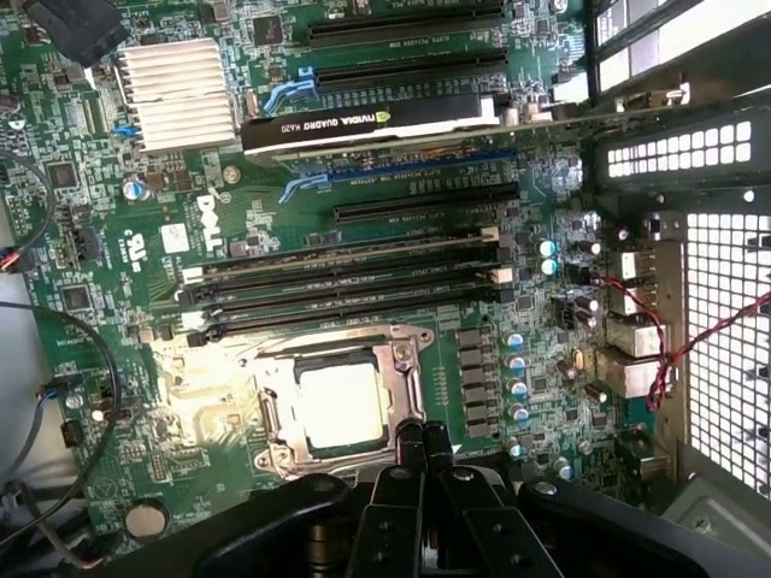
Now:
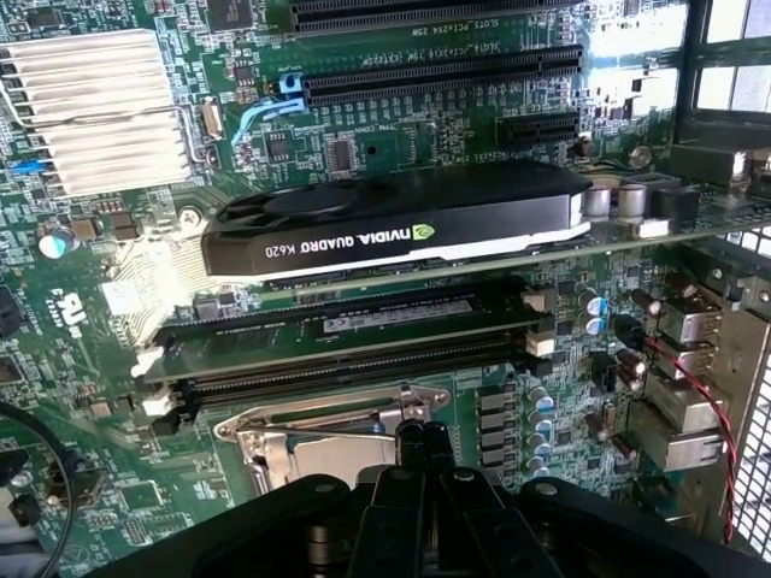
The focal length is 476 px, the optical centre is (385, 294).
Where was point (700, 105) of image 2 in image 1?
[604, 88]
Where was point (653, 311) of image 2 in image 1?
[595, 250]
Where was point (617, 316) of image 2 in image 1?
[570, 265]
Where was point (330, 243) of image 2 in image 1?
[323, 123]
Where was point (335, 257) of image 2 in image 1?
[326, 133]
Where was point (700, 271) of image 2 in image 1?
[632, 222]
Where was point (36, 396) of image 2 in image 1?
[98, 323]
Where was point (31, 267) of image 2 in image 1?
[112, 213]
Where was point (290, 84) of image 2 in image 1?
[305, 71]
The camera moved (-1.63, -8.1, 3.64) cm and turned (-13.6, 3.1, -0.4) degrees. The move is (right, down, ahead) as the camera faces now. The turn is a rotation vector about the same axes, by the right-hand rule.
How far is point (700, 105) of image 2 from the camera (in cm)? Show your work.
Match in image 1: (604, 88)
Lens distortion: small
Without the rotation = (604, 88) rotated by (13.6, -3.1, 0.4) degrees = (605, -55)
Disparity in y = -55 - 105 = -160 px
Pixels from centre = -55 - 294 = -349 px
Depth = (focal length * move down - pixels from centre * move ahead) / disparity = (476 * (-8.1) - (-349) * 3.64) / (-160) = (-3855.6 - (-1270.36)) / (-160) = -2585.24 / (-160) = 16.2 cm
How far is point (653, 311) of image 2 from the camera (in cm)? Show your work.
Match in image 1: (595, 250)
Lens distortion: small
Without the rotation = (595, 250) rotated by (13.6, -3.1, 0.4) degrees = (575, 135)
Disparity in y = 135 - 311 = -176 px
Pixels from centre = 135 - 294 = -159 px
Depth = (focal length * move down - pixels from centre * move ahead) / disparity = (476 * (-8.1) - (-159) * 3.64) / (-176) = (-3855.6 - (-578.76)) / (-176) = -3276.84 / (-176) = 18.6 cm
